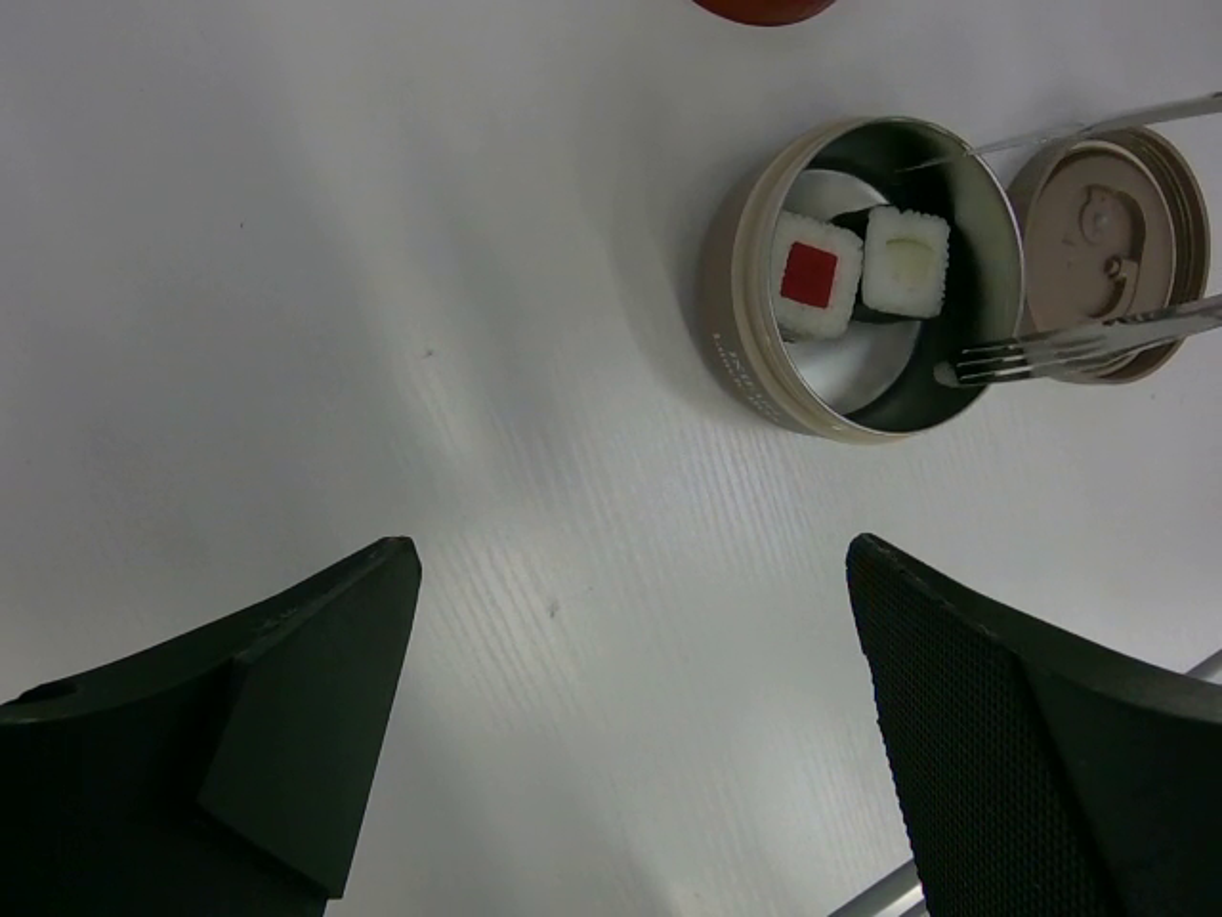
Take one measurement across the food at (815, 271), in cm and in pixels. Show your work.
Actual size: about 4.1 cm
Opposite edges: (809, 337), (820, 223)
Size in the image = sqrt((820 - 809)^2 + (337 - 223)^2) = 115 px
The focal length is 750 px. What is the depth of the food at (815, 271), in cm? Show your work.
Distance = focal length * actual size / size in the image = 750 * 4.1 / 115 = 26.7 cm
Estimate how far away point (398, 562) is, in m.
0.138
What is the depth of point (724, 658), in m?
0.307
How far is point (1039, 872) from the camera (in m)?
0.079
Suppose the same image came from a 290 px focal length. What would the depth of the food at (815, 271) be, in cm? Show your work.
Distance = focal length * actual size / size in the image = 290 * 4.1 / 115 = 10.3 cm
